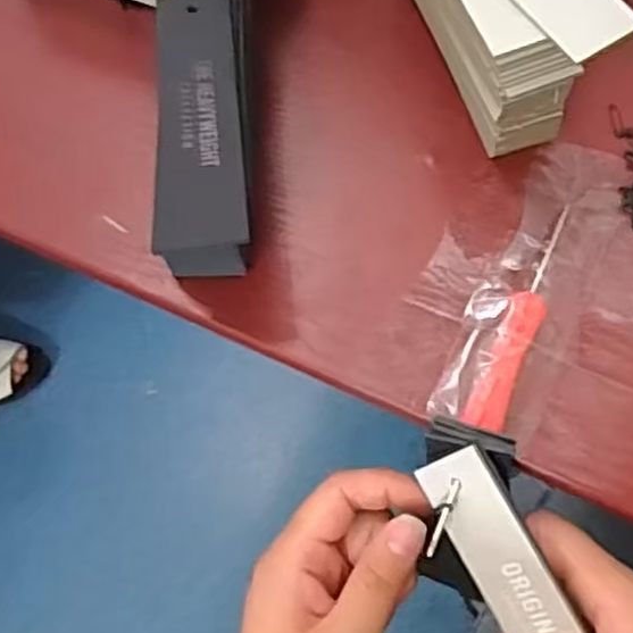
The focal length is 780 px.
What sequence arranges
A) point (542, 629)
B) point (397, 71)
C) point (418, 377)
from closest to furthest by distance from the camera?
point (542, 629)
point (418, 377)
point (397, 71)

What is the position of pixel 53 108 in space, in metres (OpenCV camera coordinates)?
(-0.128, -0.103, 0.397)

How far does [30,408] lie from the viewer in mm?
1178

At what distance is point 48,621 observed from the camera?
3.683 ft

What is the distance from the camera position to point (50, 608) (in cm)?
112.7

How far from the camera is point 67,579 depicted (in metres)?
1.135

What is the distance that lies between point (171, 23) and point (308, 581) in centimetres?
23.4

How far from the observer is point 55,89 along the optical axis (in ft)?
1.325

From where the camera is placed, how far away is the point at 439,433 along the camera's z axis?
289mm

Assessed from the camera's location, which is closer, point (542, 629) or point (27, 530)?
point (542, 629)

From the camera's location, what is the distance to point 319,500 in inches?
12.40

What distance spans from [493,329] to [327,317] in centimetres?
6.9

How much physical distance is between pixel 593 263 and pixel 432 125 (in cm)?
10.0

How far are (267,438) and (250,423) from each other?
3.3 centimetres

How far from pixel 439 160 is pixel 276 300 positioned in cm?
9.9

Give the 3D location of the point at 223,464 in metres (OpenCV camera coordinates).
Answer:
(-0.130, 0.212, 1.161)

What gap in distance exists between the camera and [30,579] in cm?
113.5

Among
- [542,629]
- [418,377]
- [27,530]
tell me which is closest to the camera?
[542,629]

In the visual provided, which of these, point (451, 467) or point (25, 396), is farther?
point (25, 396)

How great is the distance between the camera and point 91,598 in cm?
113.3

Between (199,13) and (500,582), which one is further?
(199,13)

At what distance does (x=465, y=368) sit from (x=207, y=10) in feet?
0.615

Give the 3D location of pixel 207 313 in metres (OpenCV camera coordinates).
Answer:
(-0.044, -0.002, 0.332)
